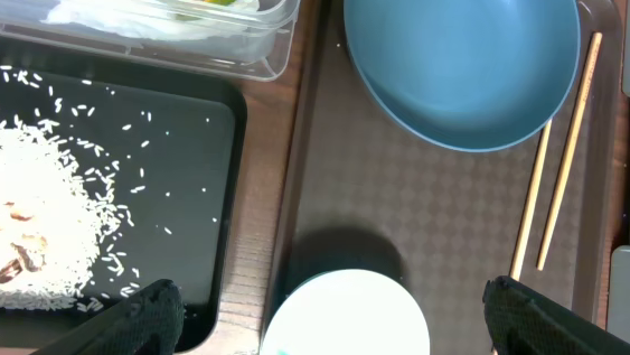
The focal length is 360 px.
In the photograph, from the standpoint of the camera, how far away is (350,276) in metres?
0.256

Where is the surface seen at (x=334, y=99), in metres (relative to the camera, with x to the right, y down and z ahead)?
(0.016, -0.066, 0.303)

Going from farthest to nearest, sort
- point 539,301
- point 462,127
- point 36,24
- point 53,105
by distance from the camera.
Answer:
point 462,127, point 53,105, point 36,24, point 539,301

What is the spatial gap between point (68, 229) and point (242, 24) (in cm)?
19.5

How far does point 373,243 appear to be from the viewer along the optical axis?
305 mm

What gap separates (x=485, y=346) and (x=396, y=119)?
0.724ft

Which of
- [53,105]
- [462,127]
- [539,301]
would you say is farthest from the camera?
[462,127]

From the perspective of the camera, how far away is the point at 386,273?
306 millimetres

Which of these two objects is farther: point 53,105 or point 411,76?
point 411,76

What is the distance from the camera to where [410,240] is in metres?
0.310

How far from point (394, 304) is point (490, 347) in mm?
124

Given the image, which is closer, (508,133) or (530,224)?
(508,133)

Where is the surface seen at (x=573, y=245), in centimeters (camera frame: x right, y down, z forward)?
(24.6, 6.5, 33.4)

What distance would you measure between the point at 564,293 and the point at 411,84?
0.798 feet

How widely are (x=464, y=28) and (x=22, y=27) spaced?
1.137 feet

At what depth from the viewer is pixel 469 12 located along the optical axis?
322mm

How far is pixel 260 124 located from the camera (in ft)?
0.961

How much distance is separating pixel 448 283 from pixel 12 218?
338mm

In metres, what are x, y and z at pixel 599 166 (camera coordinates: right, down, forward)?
(0.278, -0.011, 0.339)

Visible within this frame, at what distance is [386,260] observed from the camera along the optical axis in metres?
0.307

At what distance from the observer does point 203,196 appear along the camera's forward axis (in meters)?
0.285

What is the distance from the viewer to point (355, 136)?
0.305 metres

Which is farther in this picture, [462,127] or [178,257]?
[462,127]
